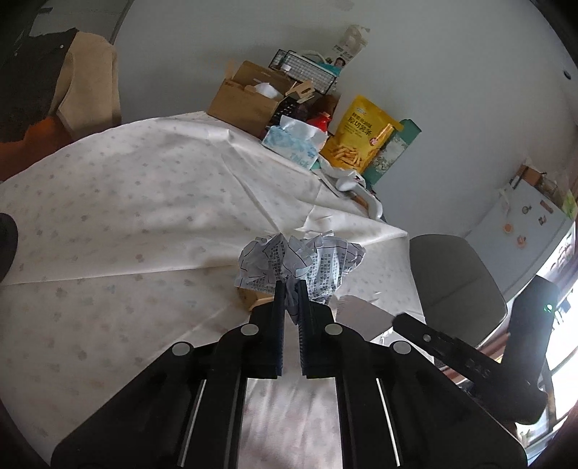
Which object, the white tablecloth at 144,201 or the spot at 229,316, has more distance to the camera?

The white tablecloth at 144,201.

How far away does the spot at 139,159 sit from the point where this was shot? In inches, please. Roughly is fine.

10 in.

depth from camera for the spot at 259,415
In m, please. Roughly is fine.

0.13 m.

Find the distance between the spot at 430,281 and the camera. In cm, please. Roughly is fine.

62 cm.

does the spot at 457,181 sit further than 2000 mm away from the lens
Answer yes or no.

No.

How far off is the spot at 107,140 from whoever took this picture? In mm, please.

225 mm.

